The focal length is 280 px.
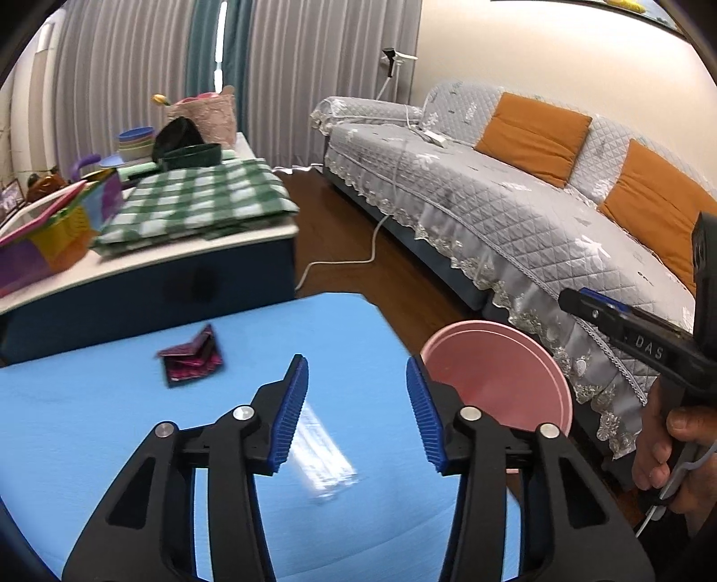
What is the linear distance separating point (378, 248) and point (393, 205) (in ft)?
0.614

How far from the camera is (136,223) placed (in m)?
0.241

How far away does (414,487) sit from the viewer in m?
0.190

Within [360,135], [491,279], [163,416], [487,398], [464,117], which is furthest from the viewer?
[464,117]

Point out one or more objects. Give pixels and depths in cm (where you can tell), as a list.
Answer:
- flat clear film packet [320,461]
- blue table [112,425]
- creased magenta wrapper [190,360]: 24.0 cm

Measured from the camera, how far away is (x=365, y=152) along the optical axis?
1111mm

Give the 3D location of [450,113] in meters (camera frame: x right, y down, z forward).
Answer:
(0.569, -1.108, 1.388)

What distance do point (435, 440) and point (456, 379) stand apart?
0.437 meters

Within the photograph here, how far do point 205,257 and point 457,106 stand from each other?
1717 millimetres

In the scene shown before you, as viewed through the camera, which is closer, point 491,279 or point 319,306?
point 319,306

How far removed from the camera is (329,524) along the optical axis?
16.0 cm

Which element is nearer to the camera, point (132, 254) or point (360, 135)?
point (132, 254)

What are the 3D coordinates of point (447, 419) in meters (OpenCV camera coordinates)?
(0.028, 0.041, 0.079)

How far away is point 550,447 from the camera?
0.182 ft

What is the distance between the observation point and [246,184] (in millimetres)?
360

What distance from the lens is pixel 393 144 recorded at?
0.952m

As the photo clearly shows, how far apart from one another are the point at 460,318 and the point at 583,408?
0.473 meters

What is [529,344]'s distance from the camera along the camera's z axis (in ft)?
1.276
